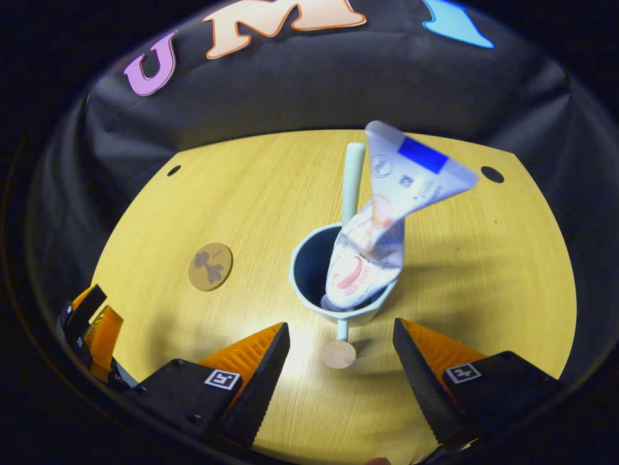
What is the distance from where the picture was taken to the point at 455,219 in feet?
0.826

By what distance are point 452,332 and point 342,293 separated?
158 millimetres

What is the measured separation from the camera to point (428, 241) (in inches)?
9.56

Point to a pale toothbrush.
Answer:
[351,181]

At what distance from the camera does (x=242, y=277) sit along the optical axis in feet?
0.903

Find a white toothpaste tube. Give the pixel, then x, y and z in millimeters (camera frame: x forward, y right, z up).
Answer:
(390,213), at (83, 34, 9)

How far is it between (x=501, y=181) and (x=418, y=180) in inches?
16.00

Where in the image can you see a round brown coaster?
(210, 266)

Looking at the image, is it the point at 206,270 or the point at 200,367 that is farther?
the point at 206,270

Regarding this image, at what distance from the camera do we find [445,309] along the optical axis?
7.29 inches

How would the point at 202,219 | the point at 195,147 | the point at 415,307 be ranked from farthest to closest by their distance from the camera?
the point at 195,147 → the point at 202,219 → the point at 415,307

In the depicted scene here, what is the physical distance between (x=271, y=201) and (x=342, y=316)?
0.280 m

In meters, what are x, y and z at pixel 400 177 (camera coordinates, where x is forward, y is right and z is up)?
(0.076, 0.037, 0.026)

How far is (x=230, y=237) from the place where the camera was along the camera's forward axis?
1.067 feet

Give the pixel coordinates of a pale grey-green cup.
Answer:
(313, 268)

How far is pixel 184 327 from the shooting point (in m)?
0.242

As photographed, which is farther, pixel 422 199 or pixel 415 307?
pixel 415 307

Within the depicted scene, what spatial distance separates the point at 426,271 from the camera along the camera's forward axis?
22.0 centimetres

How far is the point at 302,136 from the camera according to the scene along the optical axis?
1.567ft

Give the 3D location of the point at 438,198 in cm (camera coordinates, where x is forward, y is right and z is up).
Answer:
(6.9, 5.0, 1.6)

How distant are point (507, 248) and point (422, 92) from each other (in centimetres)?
39.3
